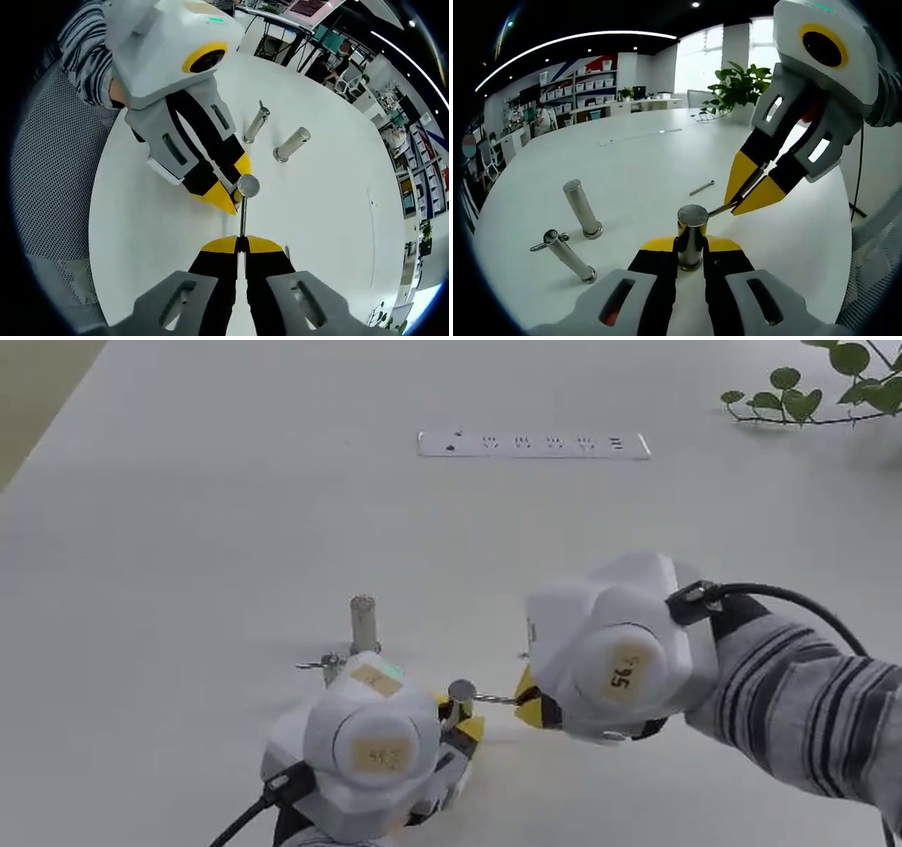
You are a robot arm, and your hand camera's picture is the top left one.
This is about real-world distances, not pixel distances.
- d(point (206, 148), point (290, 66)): 2.019m.
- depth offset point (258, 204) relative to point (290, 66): -1.274m.
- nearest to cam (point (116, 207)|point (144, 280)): Point (144, 280).
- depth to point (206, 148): 0.141m.
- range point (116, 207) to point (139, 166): 0.061m.
